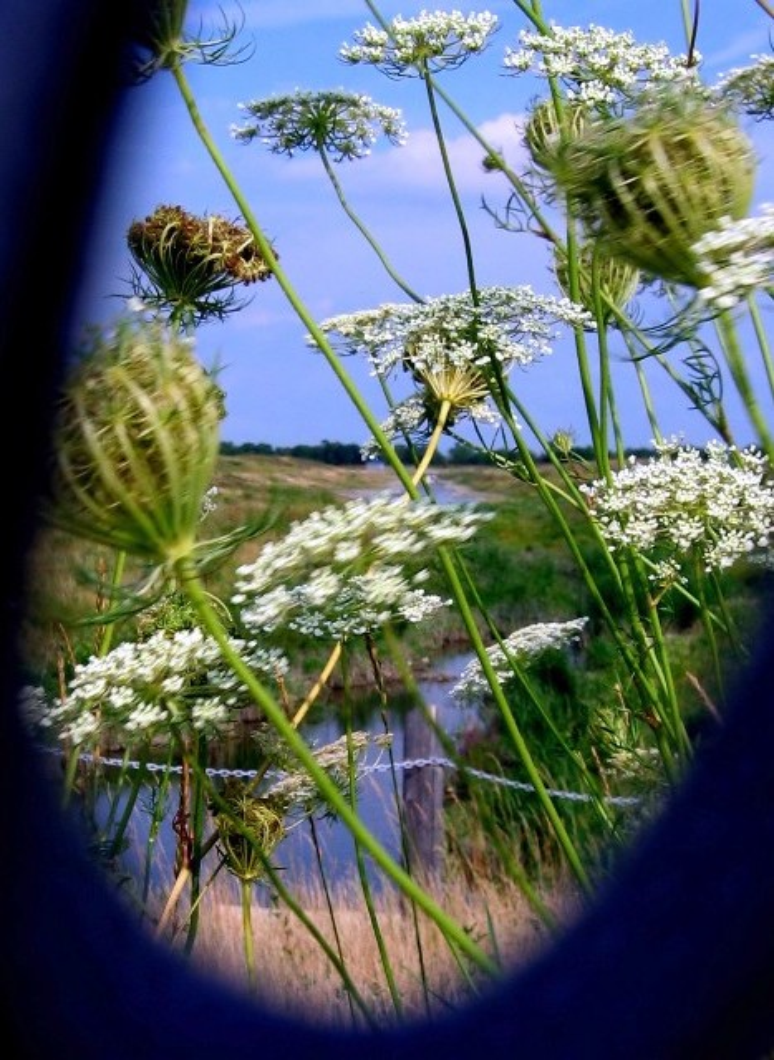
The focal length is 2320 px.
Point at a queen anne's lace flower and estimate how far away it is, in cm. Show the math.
Pixel: (456, 343)
Endpoints: (347, 350), (589, 323)
Apparent size = sqrt((589 - 347)^2 + (350 - 323)^2) = 244 px
True size: about 9.0 cm
Depth = focal length * true size / apparent size = 2320 * 9.0 / 244 = 85.6 cm
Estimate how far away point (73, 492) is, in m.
0.656
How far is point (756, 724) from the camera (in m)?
0.513
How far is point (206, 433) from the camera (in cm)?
66.4
